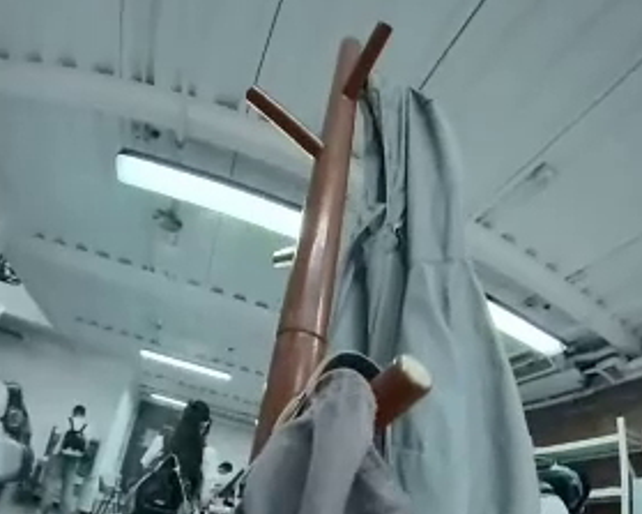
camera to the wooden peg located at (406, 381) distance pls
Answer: About 0.1 m.
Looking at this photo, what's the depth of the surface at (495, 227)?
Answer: About 2.3 m.
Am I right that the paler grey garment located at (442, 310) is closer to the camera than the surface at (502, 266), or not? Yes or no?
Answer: Yes.
